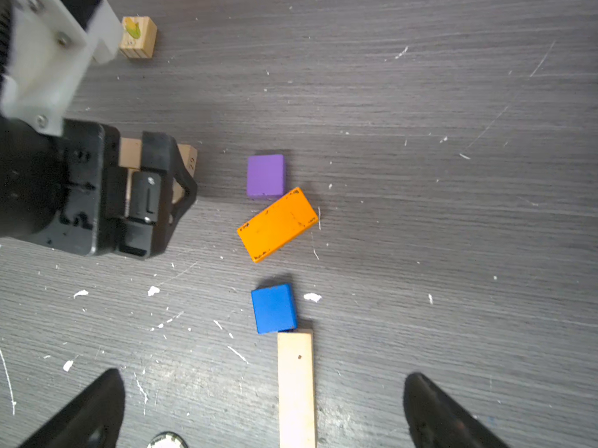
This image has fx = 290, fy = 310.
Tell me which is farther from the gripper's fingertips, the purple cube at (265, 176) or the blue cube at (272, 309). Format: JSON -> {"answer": "purple cube"}
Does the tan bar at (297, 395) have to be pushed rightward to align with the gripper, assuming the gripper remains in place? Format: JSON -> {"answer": false}
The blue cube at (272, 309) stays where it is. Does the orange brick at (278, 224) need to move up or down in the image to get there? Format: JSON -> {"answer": "down"}
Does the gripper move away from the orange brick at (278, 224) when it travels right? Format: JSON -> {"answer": false}
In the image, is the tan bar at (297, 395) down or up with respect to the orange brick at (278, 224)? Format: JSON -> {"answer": "down"}
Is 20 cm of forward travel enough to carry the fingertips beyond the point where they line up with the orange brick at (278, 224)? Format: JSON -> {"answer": true}
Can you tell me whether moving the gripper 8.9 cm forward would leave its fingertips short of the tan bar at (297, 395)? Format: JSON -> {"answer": false}
